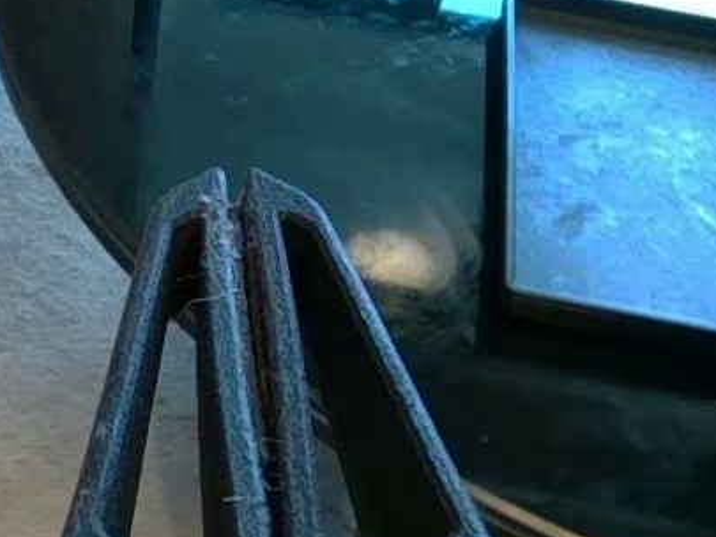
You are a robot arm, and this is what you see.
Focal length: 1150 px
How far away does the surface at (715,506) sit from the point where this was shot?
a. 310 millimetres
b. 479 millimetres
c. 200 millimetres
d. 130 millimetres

b. 479 millimetres

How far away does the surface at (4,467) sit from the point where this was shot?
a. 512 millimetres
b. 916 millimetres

b. 916 millimetres

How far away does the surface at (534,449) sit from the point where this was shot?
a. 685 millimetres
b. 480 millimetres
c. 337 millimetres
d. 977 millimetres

b. 480 millimetres

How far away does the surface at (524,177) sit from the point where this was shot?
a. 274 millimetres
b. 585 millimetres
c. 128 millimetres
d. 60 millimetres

b. 585 millimetres

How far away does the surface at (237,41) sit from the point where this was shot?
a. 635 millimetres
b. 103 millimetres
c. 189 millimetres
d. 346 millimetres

a. 635 millimetres

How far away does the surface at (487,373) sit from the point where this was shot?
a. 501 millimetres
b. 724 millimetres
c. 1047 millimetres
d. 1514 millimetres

a. 501 millimetres

